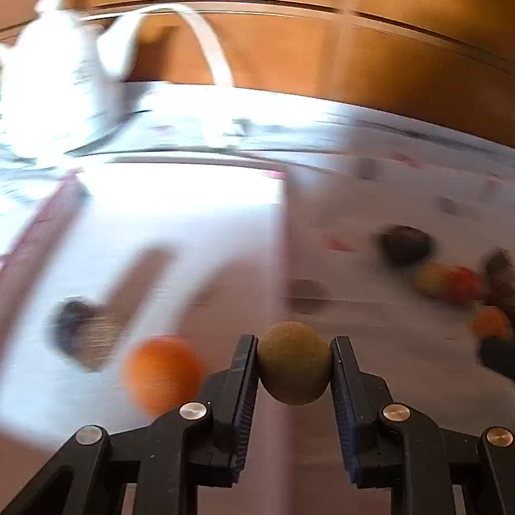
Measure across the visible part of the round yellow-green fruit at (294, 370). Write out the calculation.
True span ≈ 2.8 cm
Endpoints: (294, 321), (294, 406)
Apparent span = 406 - 321 = 85 px
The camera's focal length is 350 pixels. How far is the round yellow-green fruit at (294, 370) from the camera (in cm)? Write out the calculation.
Distance = focal length · true span / apparent span = 350 · 2.8 / 85 = 11.5 cm
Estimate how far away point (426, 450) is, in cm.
6.3
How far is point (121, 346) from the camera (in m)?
0.18
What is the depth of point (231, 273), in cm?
23.0
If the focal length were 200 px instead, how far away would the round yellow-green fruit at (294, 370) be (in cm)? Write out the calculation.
Distance = focal length · true span / apparent span = 200 · 2.8 / 85 = 6.6 cm
